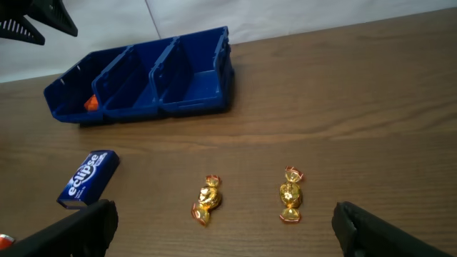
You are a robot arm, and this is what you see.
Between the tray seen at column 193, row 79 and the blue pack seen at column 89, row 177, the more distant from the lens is the tray.
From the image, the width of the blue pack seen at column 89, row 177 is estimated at 0.04 m.
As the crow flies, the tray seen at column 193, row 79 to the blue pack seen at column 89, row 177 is 0.26 m.
